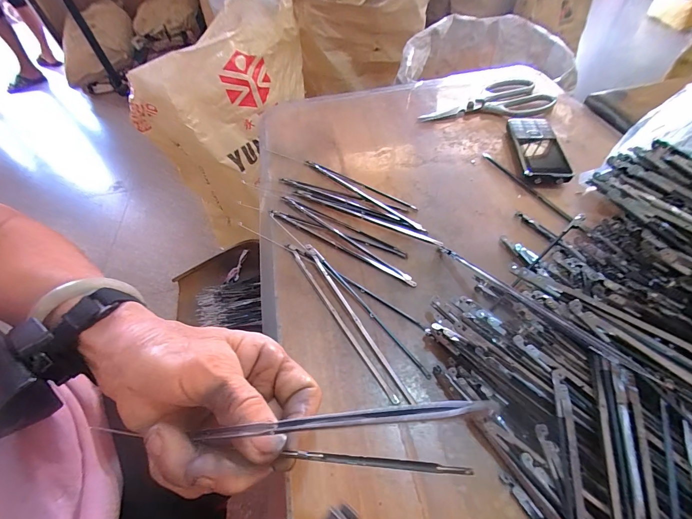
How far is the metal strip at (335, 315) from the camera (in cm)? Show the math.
Edges: (288, 245), (397, 405)
Real size ≈ 17.6 cm
Apparent size = sqrt((397 - 288)^2 + (405 - 245)^2) = 194 px
Focal length ≈ 310 px
Distance from the camera = focal length * real size / apparent size = 310 * 17.6 / 194 = 28.1 cm
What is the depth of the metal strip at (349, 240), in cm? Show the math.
Edges: (282, 197), (415, 285)
Real size ≈ 17.3 cm
Apparent size = sqrt((415 - 282)^2 + (285 - 197)^2) = 159 px
Distance from the camera = focal length * real size / apparent size = 310 * 17.3 / 159 = 33.7 cm
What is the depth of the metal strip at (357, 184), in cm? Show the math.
Edges: (306, 161), (417, 210)
Real size ≈ 15.0 cm
Apparent size = sqrt((417 - 306)^2 + (210 - 161)^2) = 121 px
Distance from the camera = focal length * real size / apparent size = 310 * 15.0 / 121 = 38.4 cm
